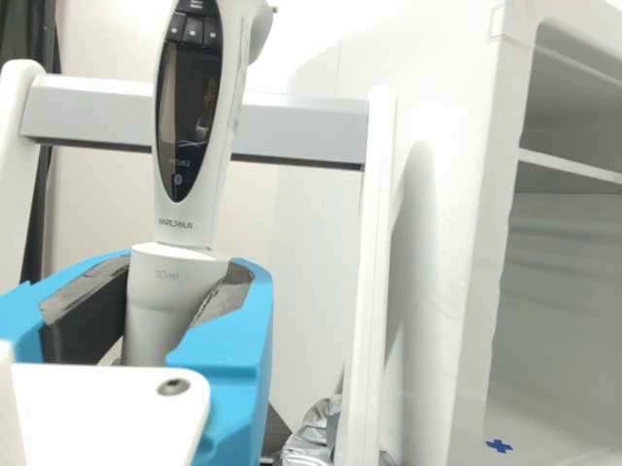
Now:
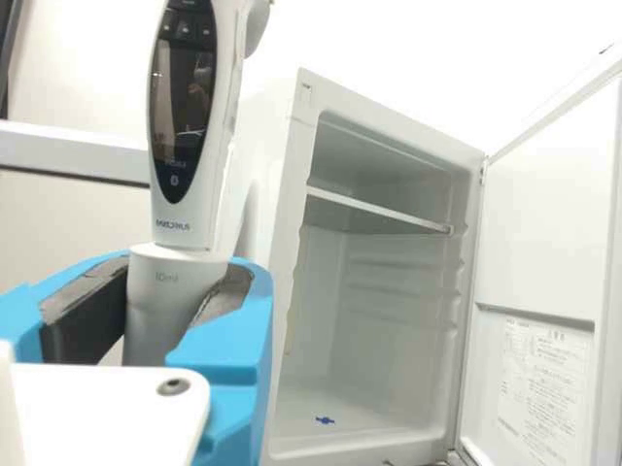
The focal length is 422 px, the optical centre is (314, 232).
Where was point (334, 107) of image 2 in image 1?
[557, 14]
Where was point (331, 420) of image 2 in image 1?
[507, 445]
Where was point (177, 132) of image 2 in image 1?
moved
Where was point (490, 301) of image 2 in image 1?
out of view
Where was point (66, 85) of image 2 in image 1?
[120, 27]
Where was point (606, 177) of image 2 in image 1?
out of view
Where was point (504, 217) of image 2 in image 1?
out of view
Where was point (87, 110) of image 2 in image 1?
[146, 54]
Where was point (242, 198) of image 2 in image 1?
[397, 166]
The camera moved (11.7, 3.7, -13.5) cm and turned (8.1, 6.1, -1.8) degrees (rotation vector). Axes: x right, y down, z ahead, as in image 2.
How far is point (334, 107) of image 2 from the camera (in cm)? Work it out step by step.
In image 1: (557, 14)
Lens distortion: small
Without the rotation = (557, 14) rotated by (-8.1, -6.1, 1.8) degrees = (494, 100)
Disparity in x = 494 - 334 = 160 px
Pixels from centre = 494 - 314 = 180 px
Depth = (focal length × move right - pixels from centre × move ahead) / disparity = (422 × 11.7 - 180 × (-13.5)) / 160 = (4937.4 - (-2430)) / 160 = 7367.4 / 160 = 46.0 cm
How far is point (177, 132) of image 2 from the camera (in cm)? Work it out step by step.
In image 1: it moved, so can't triangulate
Depth by eye ≈ 11.0 cm
